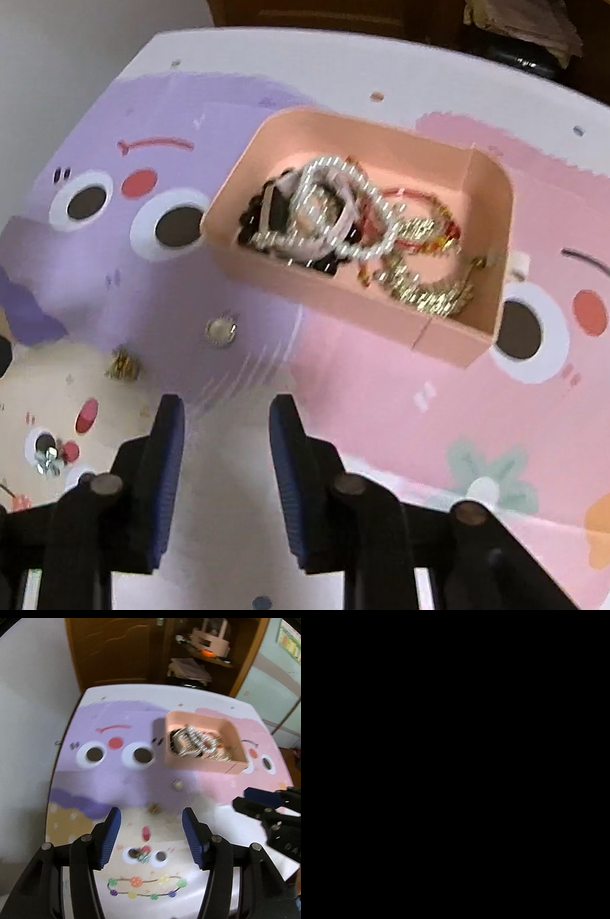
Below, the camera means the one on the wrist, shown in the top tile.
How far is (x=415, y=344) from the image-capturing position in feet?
0.756

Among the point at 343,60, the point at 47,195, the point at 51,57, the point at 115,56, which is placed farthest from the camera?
the point at 115,56

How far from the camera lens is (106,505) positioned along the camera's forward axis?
64 mm

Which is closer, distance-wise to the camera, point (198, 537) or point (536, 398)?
point (198, 537)

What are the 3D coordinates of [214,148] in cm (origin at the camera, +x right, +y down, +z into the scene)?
(-7.2, -13.3, 31.9)

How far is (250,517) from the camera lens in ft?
0.662

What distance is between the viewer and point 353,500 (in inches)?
3.03

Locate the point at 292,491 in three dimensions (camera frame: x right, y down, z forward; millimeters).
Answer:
(-1, 41, 84)

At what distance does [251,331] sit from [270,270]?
0.045 m

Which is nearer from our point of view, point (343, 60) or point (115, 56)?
point (343, 60)

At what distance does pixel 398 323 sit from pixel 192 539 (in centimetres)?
16.5

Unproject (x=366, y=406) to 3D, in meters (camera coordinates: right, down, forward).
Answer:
(0.036, 0.057, 0.226)

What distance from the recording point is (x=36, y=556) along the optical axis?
0.053 m

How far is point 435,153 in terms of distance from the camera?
258 mm

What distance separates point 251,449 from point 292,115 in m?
0.224

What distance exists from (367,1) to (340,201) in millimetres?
1300

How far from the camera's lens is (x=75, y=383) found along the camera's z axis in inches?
9.39

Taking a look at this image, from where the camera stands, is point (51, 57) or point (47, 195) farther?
point (51, 57)

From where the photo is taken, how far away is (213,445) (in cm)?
22.0

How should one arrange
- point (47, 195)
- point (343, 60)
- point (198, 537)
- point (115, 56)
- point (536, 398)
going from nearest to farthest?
point (198, 537), point (536, 398), point (47, 195), point (343, 60), point (115, 56)

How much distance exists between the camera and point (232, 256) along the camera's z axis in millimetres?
229

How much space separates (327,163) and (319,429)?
0.161 meters

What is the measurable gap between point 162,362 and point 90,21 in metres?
1.024
